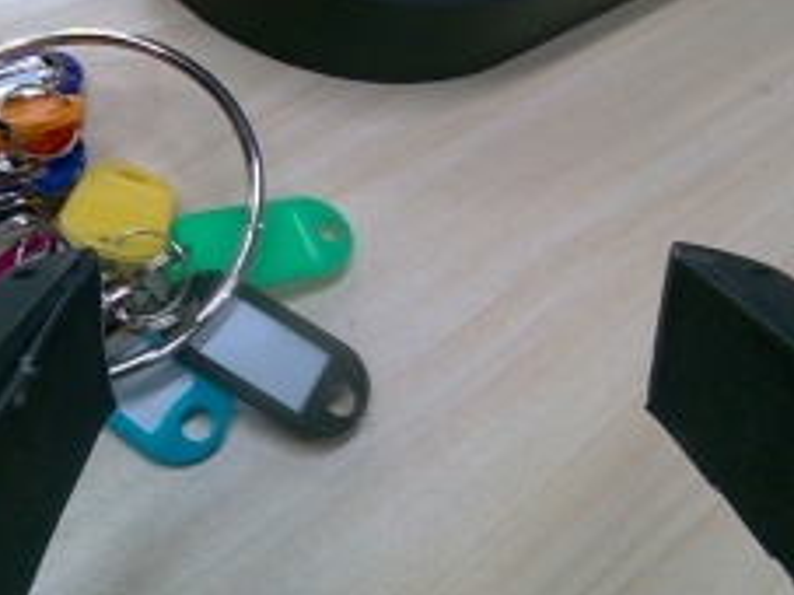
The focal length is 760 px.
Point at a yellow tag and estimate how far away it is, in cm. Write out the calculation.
Position in the image: (113, 218)
Edges: (76, 189), (166, 234)
Span in pixels = sqrt((166 - 76)^2 + (234 - 189)^2) = 101 px
Real span: about 2.3 cm
Distance from the camera = focal length * real span / span in pixels = 760 * 2.3 / 101 = 17.3 cm
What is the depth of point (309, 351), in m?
0.161
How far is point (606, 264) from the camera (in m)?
0.199
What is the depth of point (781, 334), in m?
0.075
